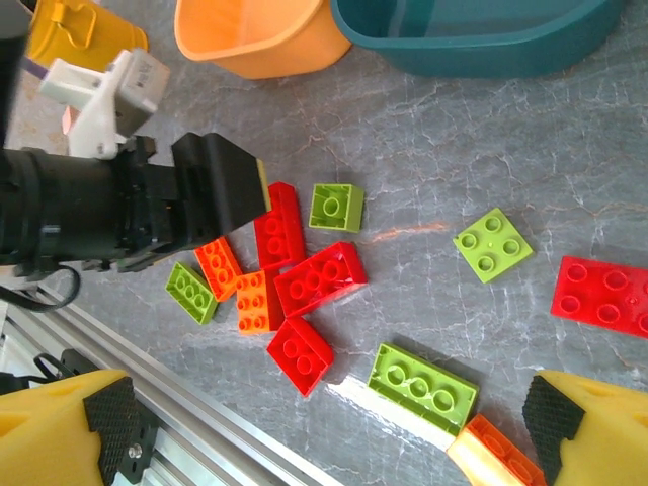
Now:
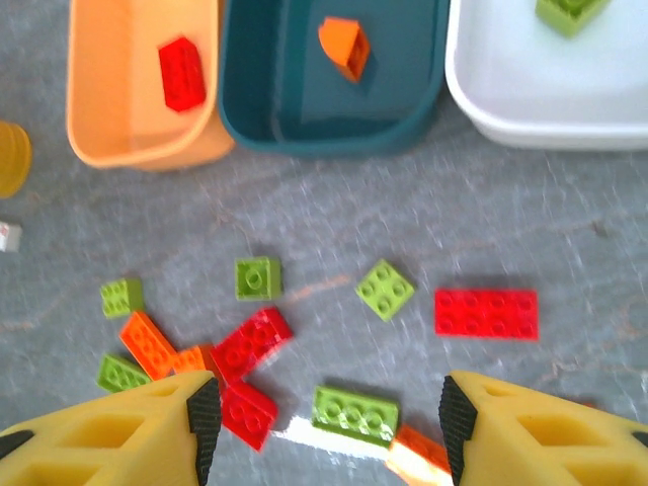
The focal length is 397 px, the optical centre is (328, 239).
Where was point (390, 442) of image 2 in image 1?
[458, 429]
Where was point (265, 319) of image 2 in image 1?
[339, 256]
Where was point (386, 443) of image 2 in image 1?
[453, 429]
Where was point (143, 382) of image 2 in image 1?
[207, 298]
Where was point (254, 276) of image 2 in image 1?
[332, 204]
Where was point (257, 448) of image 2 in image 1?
[304, 392]
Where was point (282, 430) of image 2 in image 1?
[335, 381]
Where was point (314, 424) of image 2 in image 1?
[371, 384]
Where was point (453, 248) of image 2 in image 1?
[599, 209]
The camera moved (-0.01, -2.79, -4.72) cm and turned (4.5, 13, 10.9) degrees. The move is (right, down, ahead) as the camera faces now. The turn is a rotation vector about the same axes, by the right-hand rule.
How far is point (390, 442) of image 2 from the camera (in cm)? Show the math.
Match in image 1: (458, 429)
Lens distortion: small
Without the rotation = (458, 429) rotated by (-4.5, -13, -10.9) degrees = (402, 437)
Disparity in x = 402 - 390 = 12 px
Pixels from centre = 402 - 328 = 74 px
Depth = (focal length * move right - pixels from centre * move ahead) / disparity = (397 * (-0.01) - 74 * (-4.72)) / 12 = (-3.97 - (-349.28)) / 12 = 345.31 / 12 = 28.8 cm
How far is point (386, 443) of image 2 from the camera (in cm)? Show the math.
Match in image 1: (453, 429)
Lens distortion: small
Without the rotation = (453, 429) rotated by (-4.5, -13, -10.9) degrees = (398, 438)
Disparity in x = 398 - 386 = 12 px
Pixels from centre = 398 - 328 = 70 px
Depth = (focal length * move right - pixels from centre * move ahead) / disparity = (397 * (-0.01) - 70 * (-4.72)) / 12 = (-3.97 - (-330.4)) / 12 = 326.43 / 12 = 27.2 cm
